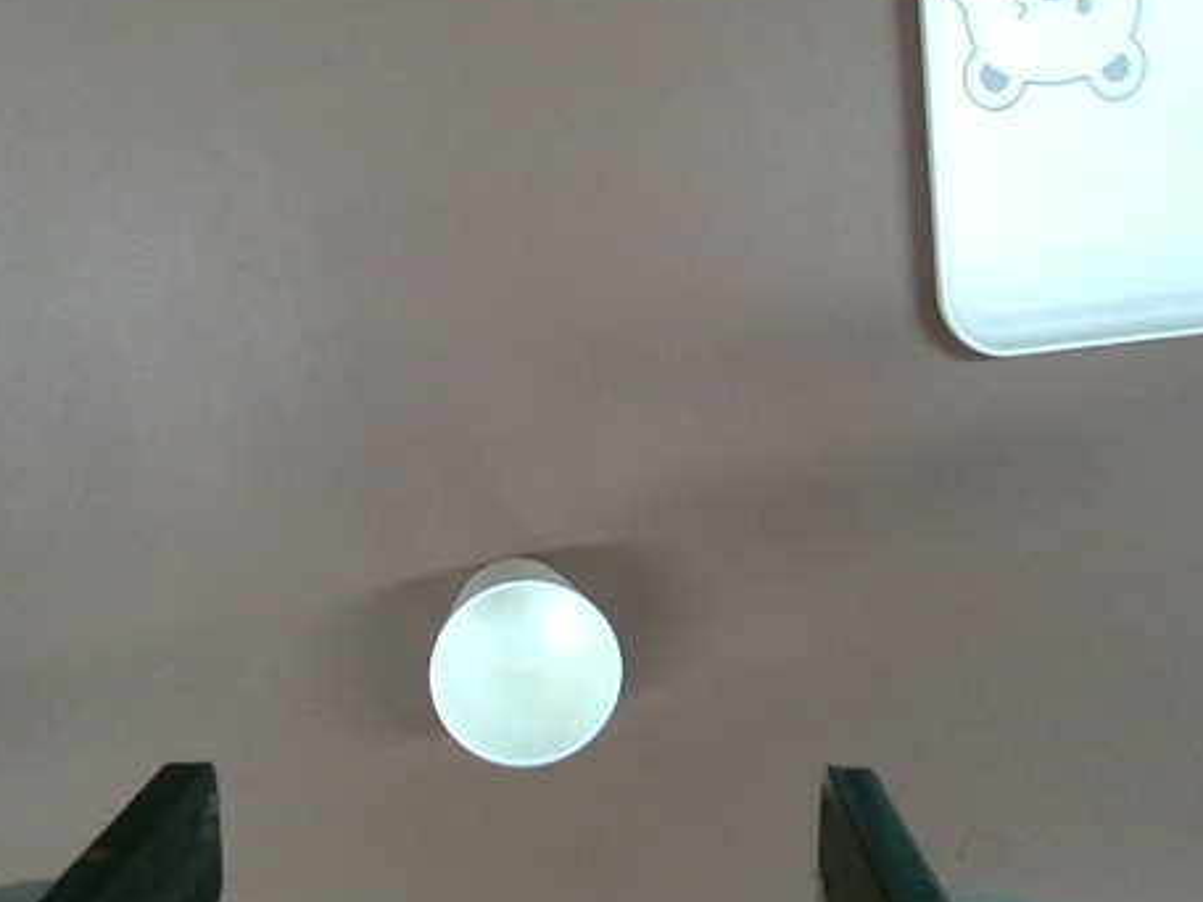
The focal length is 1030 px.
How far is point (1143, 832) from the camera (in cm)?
54.6
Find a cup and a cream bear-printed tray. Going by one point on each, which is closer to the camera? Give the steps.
Cup: at (550, 694), depth ≈ 41.2 cm
Cream bear-printed tray: at (1170, 48), depth ≈ 49.1 cm
Depths: 41.2 < 49.1
Closer: cup
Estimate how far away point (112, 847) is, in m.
0.124
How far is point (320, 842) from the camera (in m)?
0.495
